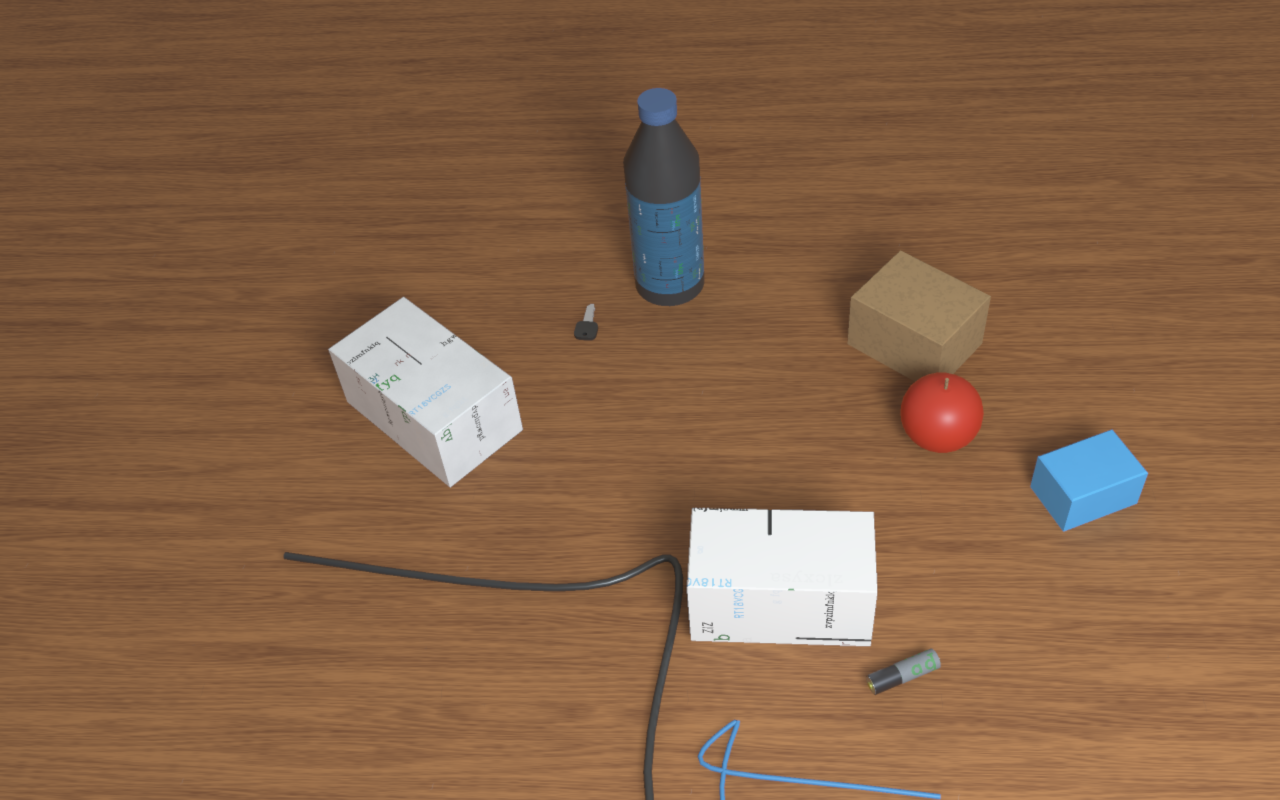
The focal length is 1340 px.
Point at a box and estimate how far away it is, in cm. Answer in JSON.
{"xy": [427, 390], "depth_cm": 102.7}
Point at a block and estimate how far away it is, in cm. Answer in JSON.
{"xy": [1088, 480], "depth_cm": 96.3}
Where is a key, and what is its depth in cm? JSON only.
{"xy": [587, 326], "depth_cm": 114.6}
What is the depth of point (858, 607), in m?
0.895
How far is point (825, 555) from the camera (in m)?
0.900
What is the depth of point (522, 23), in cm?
145.2
